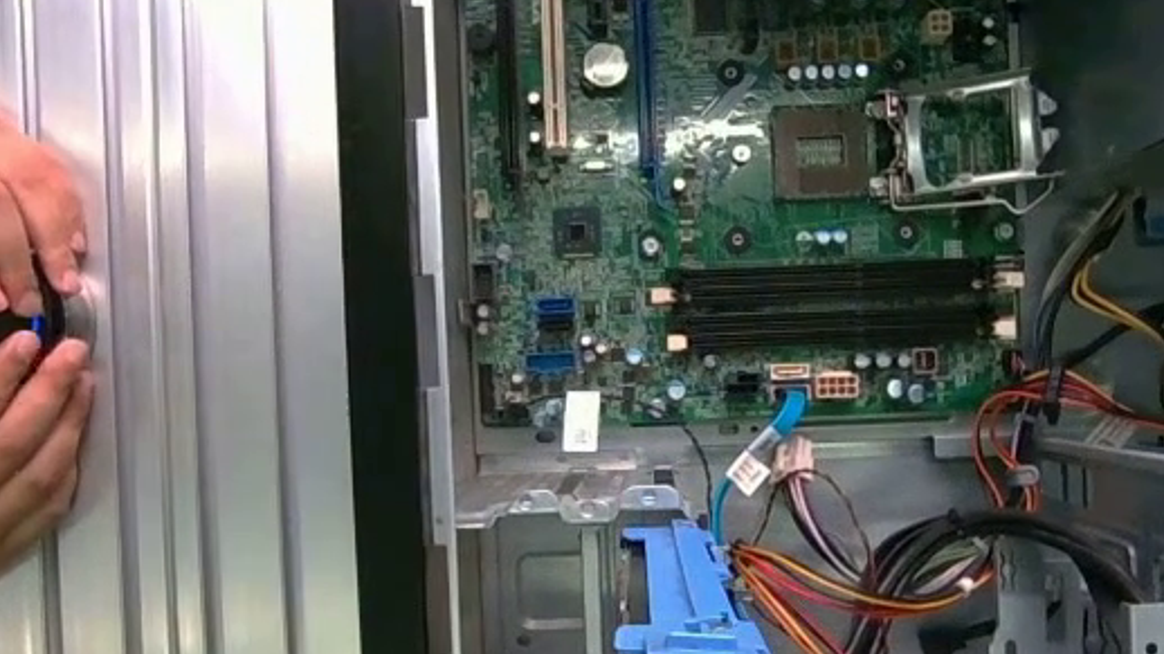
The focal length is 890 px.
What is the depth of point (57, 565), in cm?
42.9
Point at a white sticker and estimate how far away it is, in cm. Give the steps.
Location: (580, 405)
Endpoints: (580, 452), (583, 392)
Apparent size = √((583 - 580)² + (452 - 392)²) = 60 px
Real size ≈ 2.4 cm
Depth = focal length × real size / apparent size = 890 × 2.4 / 60 = 35.6 cm
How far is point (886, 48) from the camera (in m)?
0.394
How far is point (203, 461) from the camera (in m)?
0.424
